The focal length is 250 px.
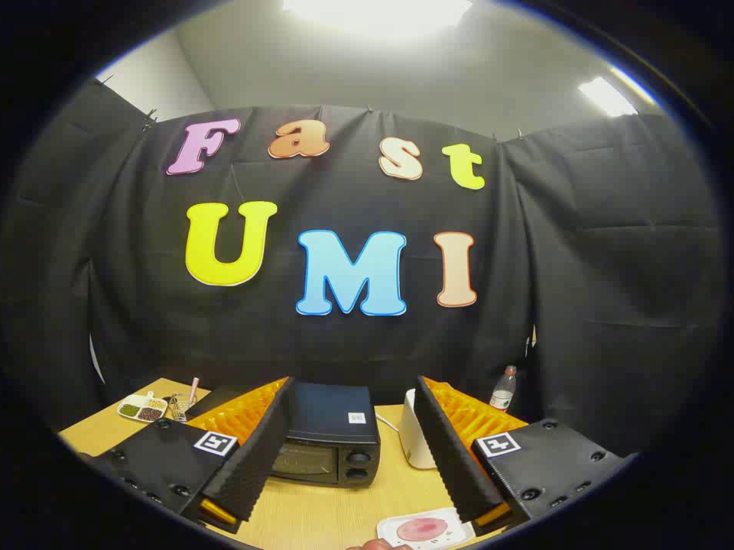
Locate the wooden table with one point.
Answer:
(318, 512)

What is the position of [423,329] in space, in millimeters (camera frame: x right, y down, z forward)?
(181, 198, 751)

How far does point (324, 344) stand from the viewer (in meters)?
0.68

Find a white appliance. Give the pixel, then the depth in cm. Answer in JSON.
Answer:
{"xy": [414, 439], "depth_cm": 38.3}

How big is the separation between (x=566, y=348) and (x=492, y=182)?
2.584ft

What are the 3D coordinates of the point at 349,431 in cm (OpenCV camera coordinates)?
(-2.5, 27.8, 30.4)

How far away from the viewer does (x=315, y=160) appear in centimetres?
75.3

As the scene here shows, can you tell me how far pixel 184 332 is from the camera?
1.924ft

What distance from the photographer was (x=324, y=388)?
47.2cm

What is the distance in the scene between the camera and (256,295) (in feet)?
2.16

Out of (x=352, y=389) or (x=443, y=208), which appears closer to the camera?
(x=352, y=389)

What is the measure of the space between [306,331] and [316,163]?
0.63 meters

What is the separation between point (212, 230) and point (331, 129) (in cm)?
61.2

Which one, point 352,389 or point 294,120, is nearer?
point 352,389

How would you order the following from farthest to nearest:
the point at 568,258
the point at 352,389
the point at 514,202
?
the point at 514,202, the point at 568,258, the point at 352,389

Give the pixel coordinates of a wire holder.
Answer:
(182,403)

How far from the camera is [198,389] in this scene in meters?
0.57

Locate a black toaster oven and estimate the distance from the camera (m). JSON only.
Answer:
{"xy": [326, 436], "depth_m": 0.284}

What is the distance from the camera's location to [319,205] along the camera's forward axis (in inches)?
28.90

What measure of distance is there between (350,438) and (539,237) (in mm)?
919

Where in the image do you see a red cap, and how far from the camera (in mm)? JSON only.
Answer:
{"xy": [511, 370], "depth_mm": 510}

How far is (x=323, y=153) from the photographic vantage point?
764 millimetres
